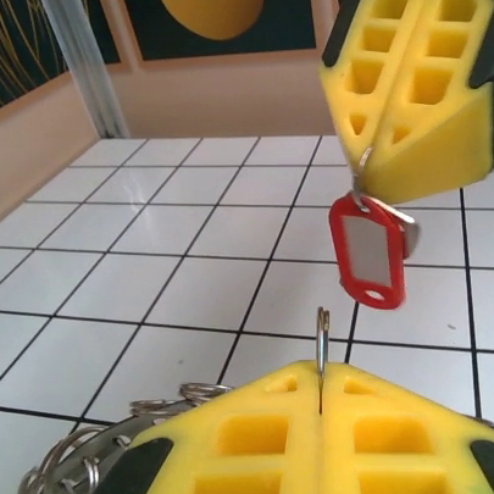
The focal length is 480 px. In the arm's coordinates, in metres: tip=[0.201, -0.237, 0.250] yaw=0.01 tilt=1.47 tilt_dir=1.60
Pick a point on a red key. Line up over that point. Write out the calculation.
Red key: pixel (368, 254)
Where the gripper would land: below the picture
Error right in the picture ≈ 0.012 m
Error up in the picture ≈ 0.045 m
Picture right, in the arm's axes = (cos(yaw), sin(yaw)) = (cos(0.01), sin(0.01)) = (1.000, 0.010)
Picture up, in the arm's axes = (-sin(yaw), cos(yaw)) = (-0.010, 1.000)
Move = error right × picture right + error up × picture up = 0.012 × (1.000, 0.010) + 0.045 × (-0.010, 1.000) = (0.012, 0.045) m
New position = tip + move = (0.201, -0.237) + (0.012, 0.045) = (0.213, -0.192) m
Distance to move = √(0.012² + 0.045²) = 0.047 m
Lined up already (within 0.02 m)? 0.047 ≥ 0.02, so no
